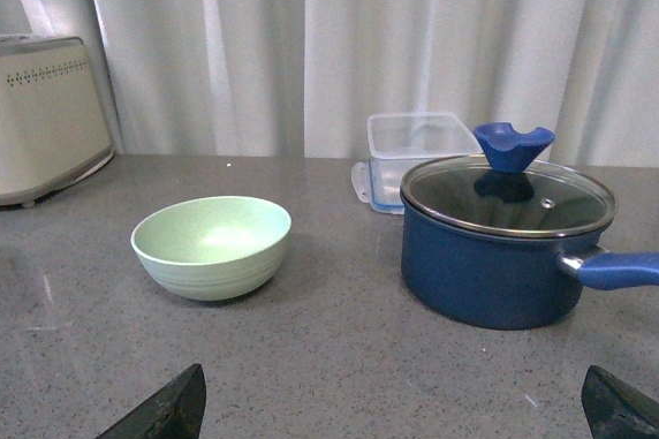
The off-center distance of the green bowl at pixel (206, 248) from the gripper centerline is 14.5 centimeters to the left.
Measured along the approach axis, the fingertips are short of the green bowl by 31.9 centimeters.
